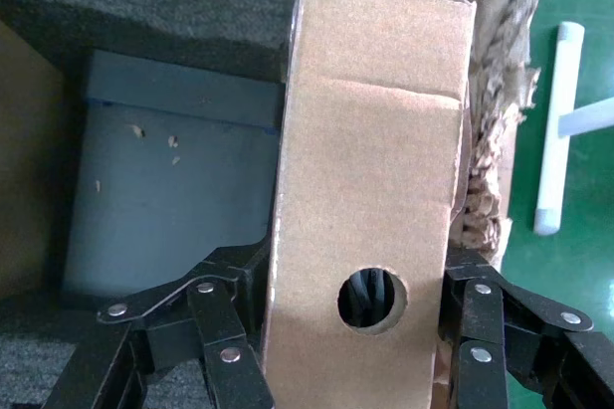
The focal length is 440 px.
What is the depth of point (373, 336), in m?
0.12
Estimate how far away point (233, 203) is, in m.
0.39
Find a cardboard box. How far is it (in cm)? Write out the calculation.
Location: (377, 68)
Endpoints: (277, 195), (450, 212)
Size in the image = √((450 - 277)² + (212 - 195)²) = 174 px
Actual size ≈ 5.0 cm
Distance from the camera = focal length · actual size / size in the image = 440 · 5.0 / 174 = 12.6 cm
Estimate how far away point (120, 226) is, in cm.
37.1
